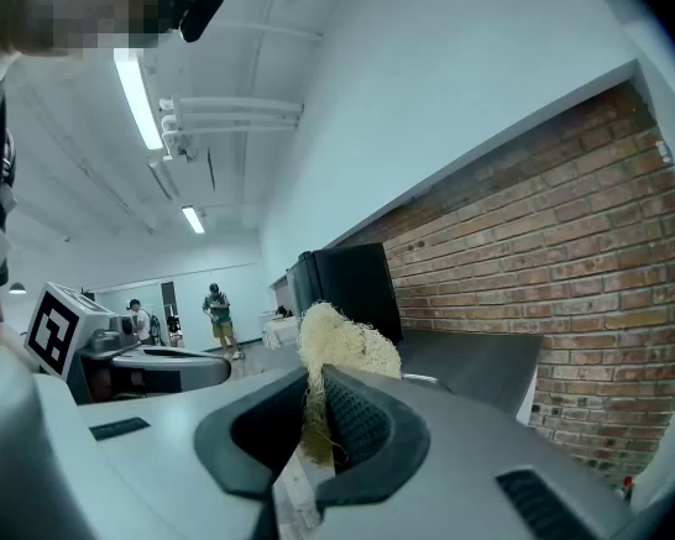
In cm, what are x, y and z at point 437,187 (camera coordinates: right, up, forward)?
(46.4, 38.0, 78.0)

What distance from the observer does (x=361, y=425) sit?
71mm

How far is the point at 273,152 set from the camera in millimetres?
2336

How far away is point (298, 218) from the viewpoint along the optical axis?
6.524 ft

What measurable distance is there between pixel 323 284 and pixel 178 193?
3.495 metres

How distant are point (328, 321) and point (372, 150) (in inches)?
41.02

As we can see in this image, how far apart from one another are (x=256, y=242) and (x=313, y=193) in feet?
11.732

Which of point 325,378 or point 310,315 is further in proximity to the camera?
point 310,315

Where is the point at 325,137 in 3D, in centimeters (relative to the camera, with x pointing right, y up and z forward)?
(-7.2, 101.3, 125.3)

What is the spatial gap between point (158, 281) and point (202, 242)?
4.855ft

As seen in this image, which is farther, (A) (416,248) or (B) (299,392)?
(A) (416,248)

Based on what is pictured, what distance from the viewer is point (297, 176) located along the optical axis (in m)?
1.856

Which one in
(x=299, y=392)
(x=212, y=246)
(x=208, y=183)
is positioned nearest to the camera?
(x=299, y=392)

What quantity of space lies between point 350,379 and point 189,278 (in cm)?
514.9

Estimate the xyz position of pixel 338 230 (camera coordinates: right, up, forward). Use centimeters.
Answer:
(0.6, 28.7, 133.2)

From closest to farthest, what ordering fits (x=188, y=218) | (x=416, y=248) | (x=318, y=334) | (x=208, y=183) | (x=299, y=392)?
(x=299, y=392) < (x=318, y=334) < (x=416, y=248) < (x=208, y=183) < (x=188, y=218)

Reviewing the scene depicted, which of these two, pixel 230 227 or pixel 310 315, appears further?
pixel 230 227

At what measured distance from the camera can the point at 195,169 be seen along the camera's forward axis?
2131 millimetres

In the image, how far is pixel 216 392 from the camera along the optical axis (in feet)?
0.193

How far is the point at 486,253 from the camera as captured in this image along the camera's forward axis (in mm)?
644

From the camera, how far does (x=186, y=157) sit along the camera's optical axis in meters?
1.667

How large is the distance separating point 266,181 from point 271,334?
100.80 inches

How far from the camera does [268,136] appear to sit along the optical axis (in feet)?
6.613
